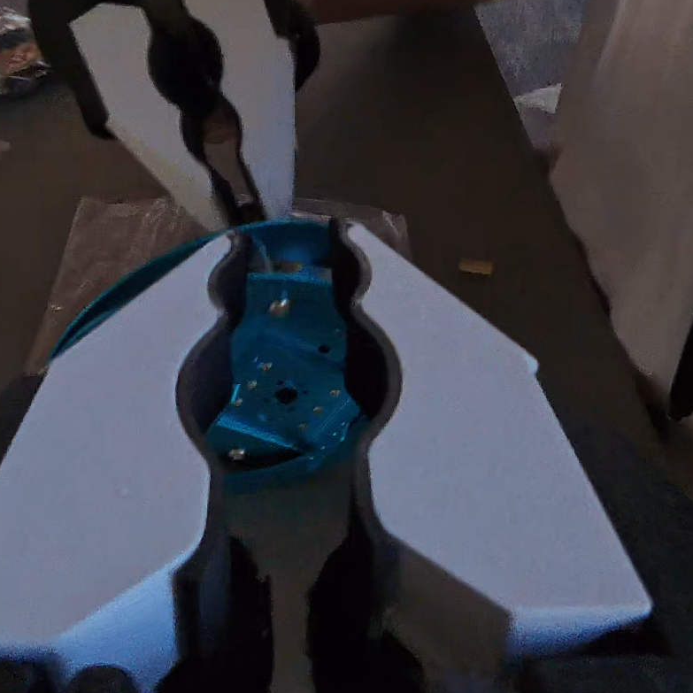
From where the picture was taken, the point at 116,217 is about 36.3 cm away.
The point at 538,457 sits 8.5 cm from the camera.
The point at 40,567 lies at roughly 6.9 cm from the camera.
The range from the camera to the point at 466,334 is 10.4 cm.
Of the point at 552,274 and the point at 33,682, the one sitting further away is the point at 552,274.
